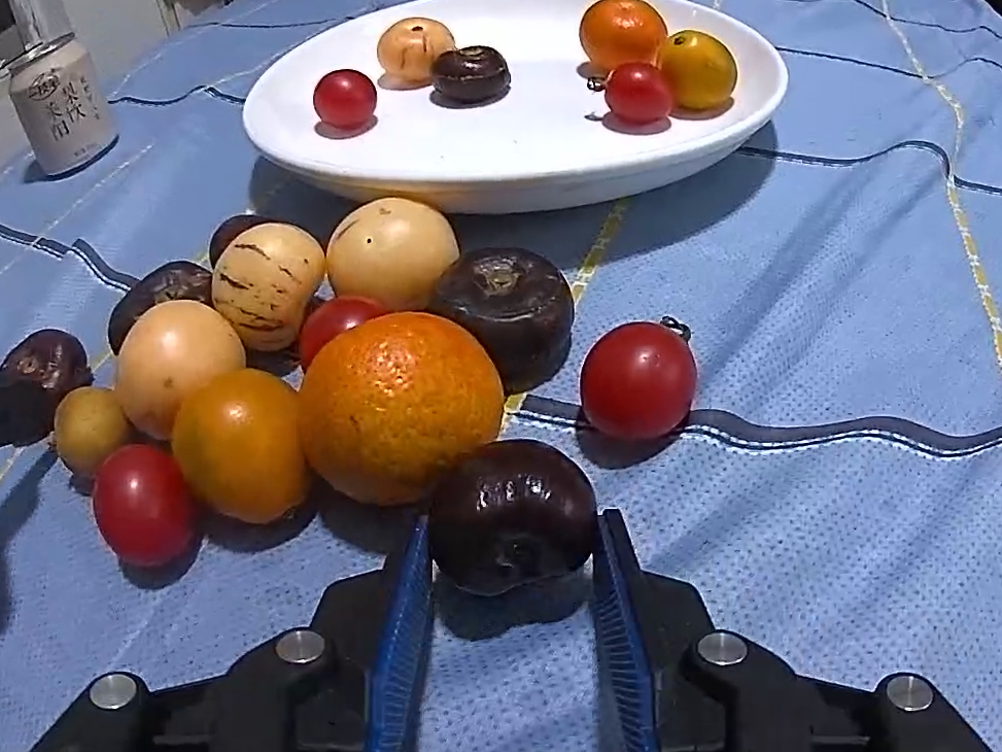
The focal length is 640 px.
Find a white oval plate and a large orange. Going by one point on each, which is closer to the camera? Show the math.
White oval plate: at (541, 147), depth ≈ 25.6 cm
Large orange: at (404, 394), depth ≈ 12.6 cm
Compare the depths: 12.6 < 25.6
Closer to the camera: large orange
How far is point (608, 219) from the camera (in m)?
0.23
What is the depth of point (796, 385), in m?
0.17
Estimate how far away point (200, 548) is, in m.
0.15
